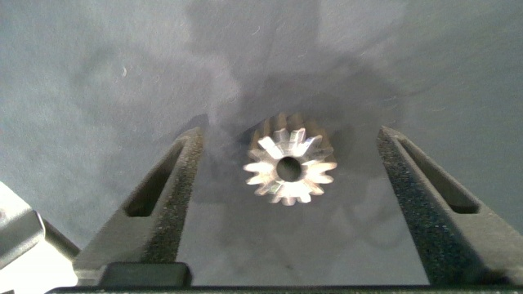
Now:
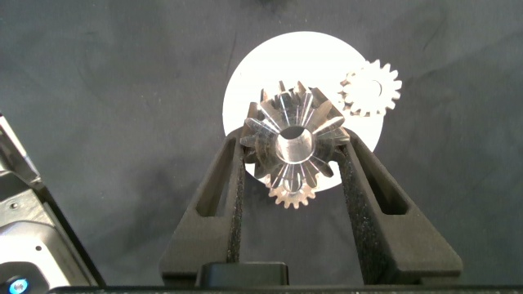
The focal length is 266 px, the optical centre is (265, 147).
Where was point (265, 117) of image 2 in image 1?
moved
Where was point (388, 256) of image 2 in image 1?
on the gripper
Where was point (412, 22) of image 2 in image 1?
out of view
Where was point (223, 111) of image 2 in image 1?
out of view
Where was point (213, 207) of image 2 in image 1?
on the gripper
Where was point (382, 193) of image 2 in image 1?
on the gripper
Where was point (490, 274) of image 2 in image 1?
out of view
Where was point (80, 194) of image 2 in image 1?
out of view
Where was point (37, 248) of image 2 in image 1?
out of view
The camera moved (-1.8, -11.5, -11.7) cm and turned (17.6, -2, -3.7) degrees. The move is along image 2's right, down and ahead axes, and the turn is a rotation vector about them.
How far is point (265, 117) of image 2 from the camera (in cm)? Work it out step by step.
Same point in image 1: it moved, so can't triangulate
Estimated depth ≈ 10.2 cm
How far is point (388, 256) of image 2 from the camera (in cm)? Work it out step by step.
Same point in image 1: it moves with the camera, so can't triangulate
Estimated depth ≈ 6.6 cm
